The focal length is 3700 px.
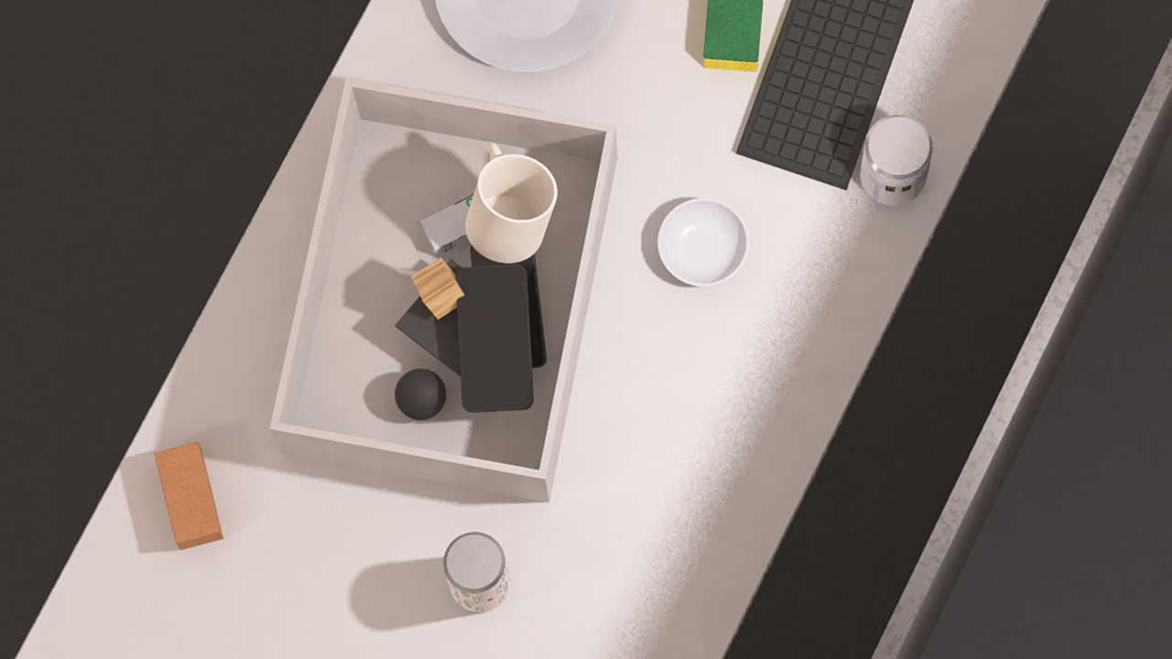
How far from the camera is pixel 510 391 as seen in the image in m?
3.985

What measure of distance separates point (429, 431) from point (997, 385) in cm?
112.0

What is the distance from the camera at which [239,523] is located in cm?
403.8

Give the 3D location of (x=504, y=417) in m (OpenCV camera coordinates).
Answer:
(-0.089, 0.097, 4.058)

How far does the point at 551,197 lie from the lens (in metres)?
4.001

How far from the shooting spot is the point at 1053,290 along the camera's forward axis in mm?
3511

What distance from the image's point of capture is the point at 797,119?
13.520 feet

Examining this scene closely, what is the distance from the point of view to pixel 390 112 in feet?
13.448

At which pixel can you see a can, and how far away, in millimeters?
[895,160], 4009 millimeters

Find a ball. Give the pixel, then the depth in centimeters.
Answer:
(420, 394), 400.9 centimeters

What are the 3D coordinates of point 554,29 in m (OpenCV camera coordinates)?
(-0.036, -0.338, 4.168)

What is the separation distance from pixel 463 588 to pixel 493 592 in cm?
4.2

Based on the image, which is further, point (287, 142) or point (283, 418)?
point (287, 142)

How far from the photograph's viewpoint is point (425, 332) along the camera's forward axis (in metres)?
4.030

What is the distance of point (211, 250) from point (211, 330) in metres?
0.905

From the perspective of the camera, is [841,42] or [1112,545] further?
[1112,545]

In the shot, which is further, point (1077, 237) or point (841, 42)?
point (841, 42)

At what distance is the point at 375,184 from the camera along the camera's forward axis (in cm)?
412.8

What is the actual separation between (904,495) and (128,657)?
127.4 centimetres
